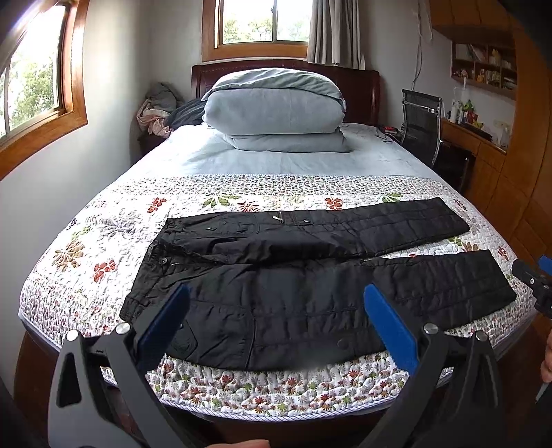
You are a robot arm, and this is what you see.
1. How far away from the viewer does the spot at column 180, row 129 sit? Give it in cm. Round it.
115cm
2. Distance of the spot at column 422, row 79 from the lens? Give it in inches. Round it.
60in
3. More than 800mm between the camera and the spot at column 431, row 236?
no
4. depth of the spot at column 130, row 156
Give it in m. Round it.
1.49m
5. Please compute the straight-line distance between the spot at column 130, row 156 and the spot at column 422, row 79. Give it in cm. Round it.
313cm
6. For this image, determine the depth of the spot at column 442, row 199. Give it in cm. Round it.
67cm
